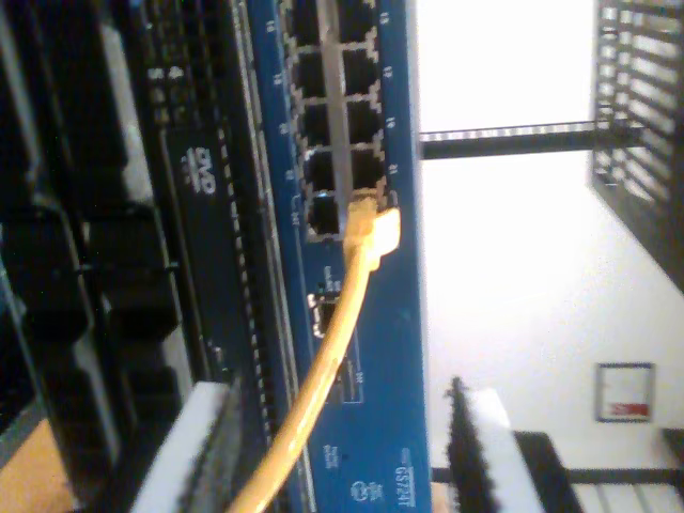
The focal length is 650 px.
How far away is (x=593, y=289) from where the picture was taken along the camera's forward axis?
12.589 ft

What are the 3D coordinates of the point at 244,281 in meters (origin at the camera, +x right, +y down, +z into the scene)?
(-0.033, 0.009, 0.202)

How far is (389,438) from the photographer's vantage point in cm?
23.1

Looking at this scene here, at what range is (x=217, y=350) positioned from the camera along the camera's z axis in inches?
8.30

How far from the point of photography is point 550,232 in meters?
3.675

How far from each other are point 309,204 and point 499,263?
3679 mm

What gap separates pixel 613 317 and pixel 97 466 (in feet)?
13.311

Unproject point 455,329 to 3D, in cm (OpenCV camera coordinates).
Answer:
(65.3, 46.6, 401.3)

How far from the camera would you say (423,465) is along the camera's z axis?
23.3cm

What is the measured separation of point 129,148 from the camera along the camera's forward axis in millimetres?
184

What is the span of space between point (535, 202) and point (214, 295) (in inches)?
140.32

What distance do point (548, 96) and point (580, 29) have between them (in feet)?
0.910

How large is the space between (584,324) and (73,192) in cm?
407.7

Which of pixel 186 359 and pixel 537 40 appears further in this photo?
pixel 537 40

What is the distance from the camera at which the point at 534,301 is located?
3.909 meters

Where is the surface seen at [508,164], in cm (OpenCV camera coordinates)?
(84.8, -48.3, 349.6)

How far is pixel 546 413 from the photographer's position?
14.067ft

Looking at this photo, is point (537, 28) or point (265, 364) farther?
point (537, 28)

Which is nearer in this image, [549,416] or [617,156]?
[617,156]

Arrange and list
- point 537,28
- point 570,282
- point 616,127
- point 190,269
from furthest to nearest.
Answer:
point 570,282, point 537,28, point 616,127, point 190,269

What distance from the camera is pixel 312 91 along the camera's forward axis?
18.8 cm

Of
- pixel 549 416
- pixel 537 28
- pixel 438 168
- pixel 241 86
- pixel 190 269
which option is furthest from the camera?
pixel 549 416

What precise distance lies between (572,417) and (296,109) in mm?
4495
